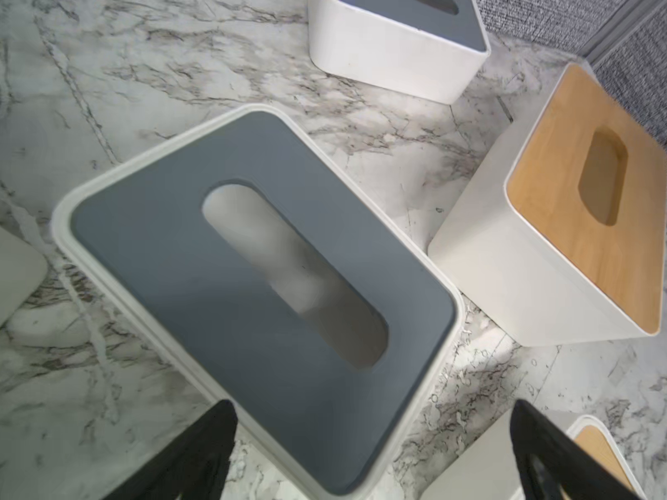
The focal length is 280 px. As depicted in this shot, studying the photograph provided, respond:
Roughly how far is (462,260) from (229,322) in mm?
158

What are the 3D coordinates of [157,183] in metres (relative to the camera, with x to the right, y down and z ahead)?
(-0.082, -0.029, 0.144)

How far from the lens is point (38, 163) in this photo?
0.191 metres

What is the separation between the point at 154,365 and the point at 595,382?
0.356 metres

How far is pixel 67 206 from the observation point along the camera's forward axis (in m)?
0.130

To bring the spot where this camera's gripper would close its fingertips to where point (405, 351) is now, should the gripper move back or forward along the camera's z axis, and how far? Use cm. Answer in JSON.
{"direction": "forward", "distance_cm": 4.5}

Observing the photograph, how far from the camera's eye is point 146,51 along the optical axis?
0.779ft

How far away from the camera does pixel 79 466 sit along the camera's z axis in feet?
0.475

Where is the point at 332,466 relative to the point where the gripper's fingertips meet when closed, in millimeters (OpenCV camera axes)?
(-12, 36, 27)

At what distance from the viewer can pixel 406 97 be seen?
29.5cm

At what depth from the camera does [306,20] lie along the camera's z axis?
301 millimetres

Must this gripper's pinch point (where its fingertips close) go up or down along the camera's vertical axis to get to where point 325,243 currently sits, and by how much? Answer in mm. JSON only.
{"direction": "up", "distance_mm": 55}

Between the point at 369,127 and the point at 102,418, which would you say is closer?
the point at 102,418

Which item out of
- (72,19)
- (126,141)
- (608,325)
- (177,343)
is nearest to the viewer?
(177,343)

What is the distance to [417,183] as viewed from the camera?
0.846 feet

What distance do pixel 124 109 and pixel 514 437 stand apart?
0.284 metres

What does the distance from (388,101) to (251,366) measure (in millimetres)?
266

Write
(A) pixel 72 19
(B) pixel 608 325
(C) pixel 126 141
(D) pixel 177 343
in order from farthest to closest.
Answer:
(A) pixel 72 19
(C) pixel 126 141
(B) pixel 608 325
(D) pixel 177 343

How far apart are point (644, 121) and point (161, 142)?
74.1cm

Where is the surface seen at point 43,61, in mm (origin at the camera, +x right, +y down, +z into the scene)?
(-190, -117, 215)

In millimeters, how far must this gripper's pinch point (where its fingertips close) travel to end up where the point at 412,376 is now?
51

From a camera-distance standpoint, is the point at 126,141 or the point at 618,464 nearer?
the point at 618,464

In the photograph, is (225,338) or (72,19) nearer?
(225,338)

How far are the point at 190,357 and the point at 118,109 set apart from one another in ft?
0.604

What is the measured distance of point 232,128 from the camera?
16.3 centimetres

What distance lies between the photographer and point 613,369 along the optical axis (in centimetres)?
24.4

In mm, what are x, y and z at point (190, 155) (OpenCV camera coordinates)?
(-71, -45, 153)
